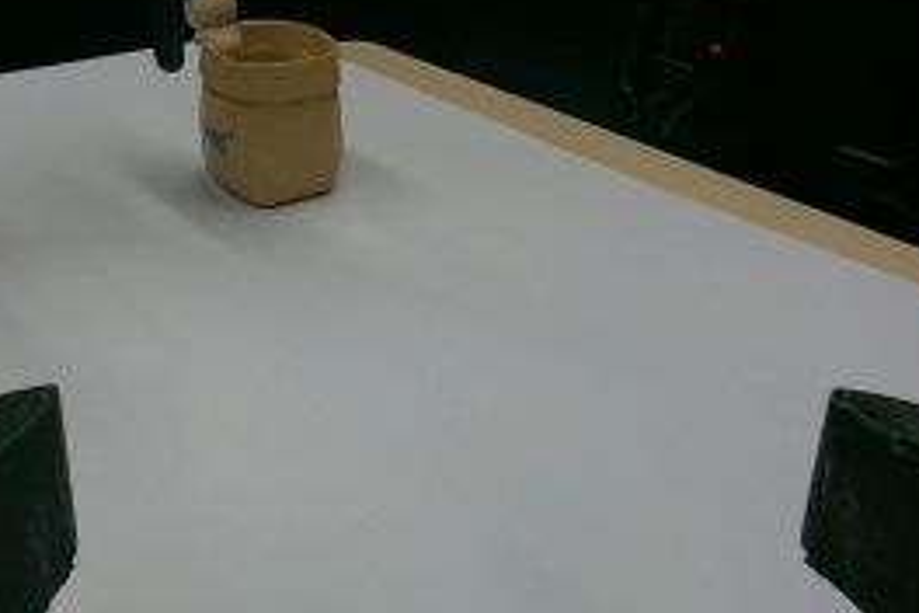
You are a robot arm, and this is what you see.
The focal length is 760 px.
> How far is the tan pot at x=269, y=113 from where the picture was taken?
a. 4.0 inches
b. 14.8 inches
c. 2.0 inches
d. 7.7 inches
b
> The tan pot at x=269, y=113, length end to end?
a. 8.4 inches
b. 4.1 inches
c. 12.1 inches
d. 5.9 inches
b
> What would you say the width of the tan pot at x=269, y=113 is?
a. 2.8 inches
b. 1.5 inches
a
